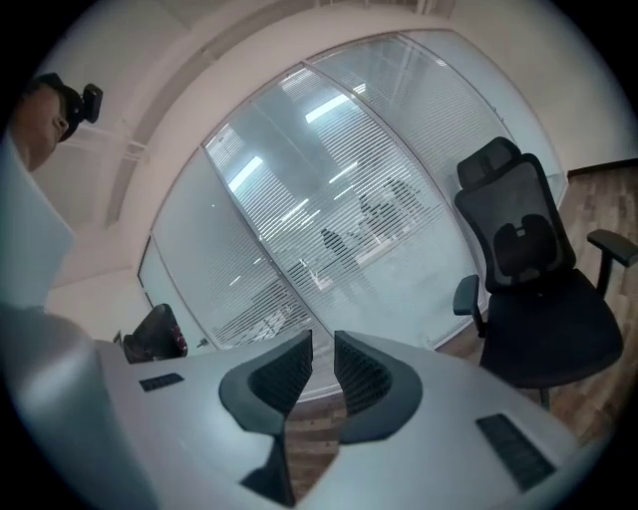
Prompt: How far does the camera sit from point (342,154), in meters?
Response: About 0.740 meters.

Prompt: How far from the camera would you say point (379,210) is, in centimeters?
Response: It's roughly 75.9 centimeters from the lens.

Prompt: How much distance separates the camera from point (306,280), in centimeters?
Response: I'd say 86.2 centimeters.

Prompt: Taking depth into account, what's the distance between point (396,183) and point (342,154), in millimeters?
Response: 338 millimeters or so.

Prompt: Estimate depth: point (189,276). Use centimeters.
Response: About 100.6 centimeters from the camera.

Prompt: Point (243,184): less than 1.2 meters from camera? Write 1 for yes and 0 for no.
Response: 1

